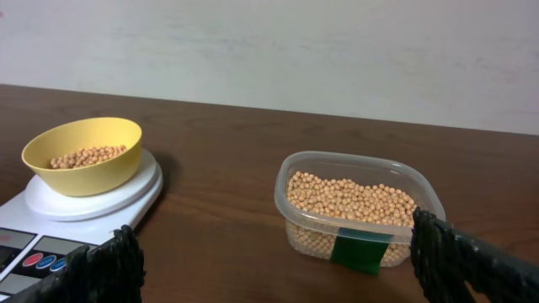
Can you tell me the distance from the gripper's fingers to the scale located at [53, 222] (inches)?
11.7

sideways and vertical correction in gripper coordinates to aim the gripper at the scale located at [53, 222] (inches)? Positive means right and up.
-8.9, -4.6

